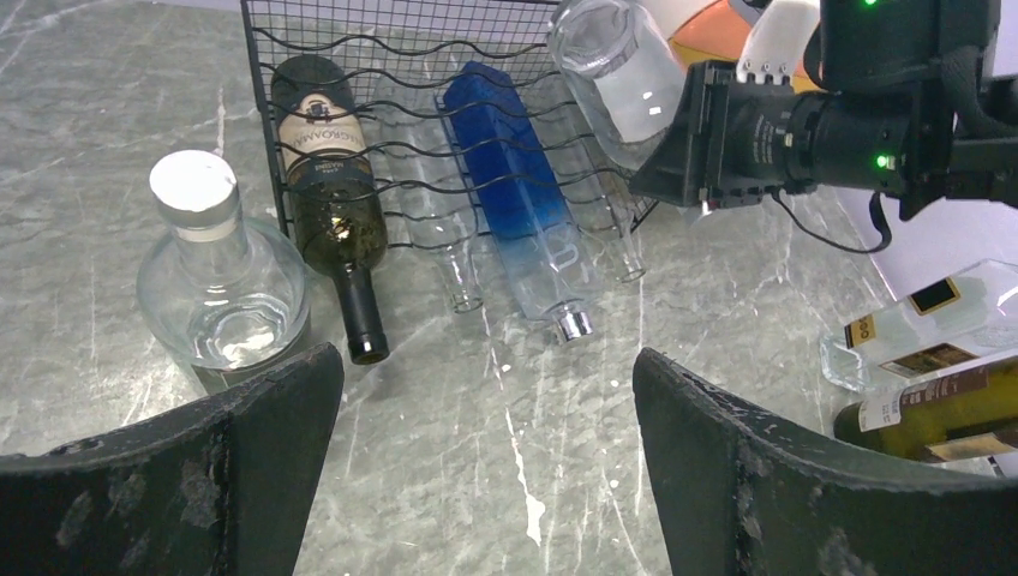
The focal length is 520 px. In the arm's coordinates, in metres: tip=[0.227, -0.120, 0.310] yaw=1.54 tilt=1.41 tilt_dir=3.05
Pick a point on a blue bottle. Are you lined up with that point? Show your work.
Blue bottle: at (552, 276)
Where the gripper would land, going straight down: (373, 493)
Error right in the picture ~ 0.123 m
Error up in the picture ~ 0.177 m
Picture right, in the arm's axes = (cos(yaw), sin(yaw)) = (cos(1.54), sin(1.54)) = (0.031, 1.000)
Picture up, in the arm's axes = (-sin(yaw), cos(yaw)) = (-1.000, 0.031)
Move = error right * picture right + error up * picture up = 0.123 * (0.031, 1.000) + 0.177 * (-1.000, 0.031) = (-0.173, 0.128) m
Goal = tip + move = (0.227, -0.120) + (-0.173, 0.128) = (0.054, 0.008) m
Length of the move = sqrt((-0.173)**2 + 0.128**2) = 0.215 m
Lined up (within 0.02 m)? 0.215 >= 0.02, so no
